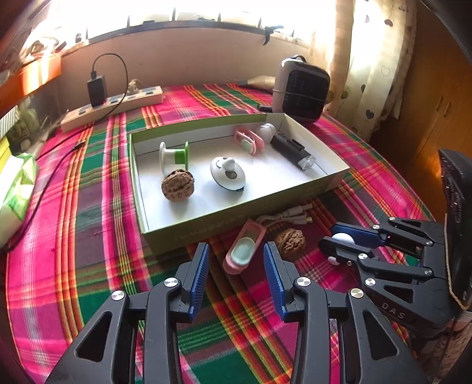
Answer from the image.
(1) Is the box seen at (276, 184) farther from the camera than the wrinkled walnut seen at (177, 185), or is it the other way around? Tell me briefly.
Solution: Looks like the box.
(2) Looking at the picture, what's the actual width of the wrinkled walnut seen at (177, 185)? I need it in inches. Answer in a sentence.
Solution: I'd put it at 1.3 inches.
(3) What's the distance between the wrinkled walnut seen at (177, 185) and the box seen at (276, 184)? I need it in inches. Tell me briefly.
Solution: 4.4 inches or so.
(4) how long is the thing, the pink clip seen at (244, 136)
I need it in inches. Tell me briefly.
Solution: 1.8 inches end to end.
